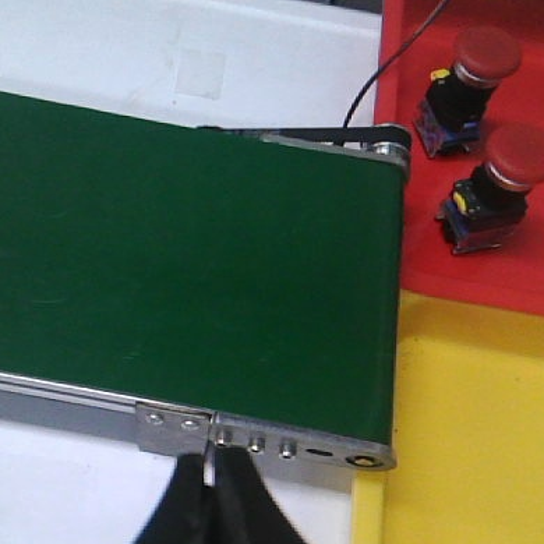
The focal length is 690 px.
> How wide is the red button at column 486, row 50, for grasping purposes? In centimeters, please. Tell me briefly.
Just about 3.6 cm.
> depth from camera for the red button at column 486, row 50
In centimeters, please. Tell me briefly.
38.8 cm or so.
